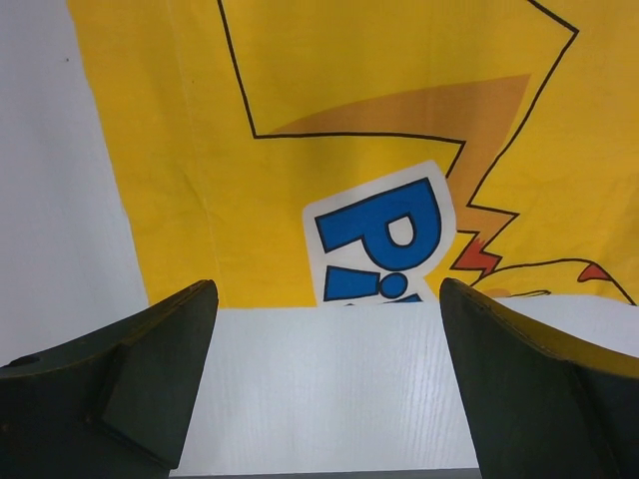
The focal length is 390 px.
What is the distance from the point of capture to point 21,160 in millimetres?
193

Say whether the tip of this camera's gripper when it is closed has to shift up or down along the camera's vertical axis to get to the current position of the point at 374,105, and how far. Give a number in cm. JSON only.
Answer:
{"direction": "up", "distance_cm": 8.4}

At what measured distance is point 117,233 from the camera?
8.35 inches

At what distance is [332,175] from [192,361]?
0.116 m

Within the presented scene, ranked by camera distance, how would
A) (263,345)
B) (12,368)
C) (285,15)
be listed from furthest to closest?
(263,345), (285,15), (12,368)

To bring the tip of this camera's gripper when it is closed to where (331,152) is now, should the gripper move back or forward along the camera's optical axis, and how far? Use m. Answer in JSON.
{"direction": "forward", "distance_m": 0.047}

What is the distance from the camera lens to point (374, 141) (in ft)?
0.638

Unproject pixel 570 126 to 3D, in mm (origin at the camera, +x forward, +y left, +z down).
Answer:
(194, -123, -57)

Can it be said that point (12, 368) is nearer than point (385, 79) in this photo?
Yes

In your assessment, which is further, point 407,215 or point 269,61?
point 407,215

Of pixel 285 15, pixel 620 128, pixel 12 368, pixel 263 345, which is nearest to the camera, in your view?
pixel 12 368

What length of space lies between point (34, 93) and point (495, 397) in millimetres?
225

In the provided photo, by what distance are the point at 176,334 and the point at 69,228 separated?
5.59 inches

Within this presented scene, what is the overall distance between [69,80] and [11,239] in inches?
3.83

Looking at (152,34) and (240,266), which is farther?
(240,266)

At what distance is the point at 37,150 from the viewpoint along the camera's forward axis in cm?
19.1

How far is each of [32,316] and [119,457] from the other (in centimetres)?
20.4

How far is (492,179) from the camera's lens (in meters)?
0.205

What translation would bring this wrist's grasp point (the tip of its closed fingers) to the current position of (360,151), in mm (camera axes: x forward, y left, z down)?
(47, -17, -64)

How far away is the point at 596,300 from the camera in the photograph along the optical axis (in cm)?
24.3

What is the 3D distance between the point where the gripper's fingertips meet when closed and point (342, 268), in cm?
7.8

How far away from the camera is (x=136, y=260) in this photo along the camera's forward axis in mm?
220

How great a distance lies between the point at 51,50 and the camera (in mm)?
172

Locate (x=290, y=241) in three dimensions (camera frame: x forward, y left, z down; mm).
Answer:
(218, 19, 1)

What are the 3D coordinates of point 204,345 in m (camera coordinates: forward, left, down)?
(0.135, 0.042, 0.037)

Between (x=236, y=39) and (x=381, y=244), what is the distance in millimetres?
126

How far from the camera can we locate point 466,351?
0.121 metres
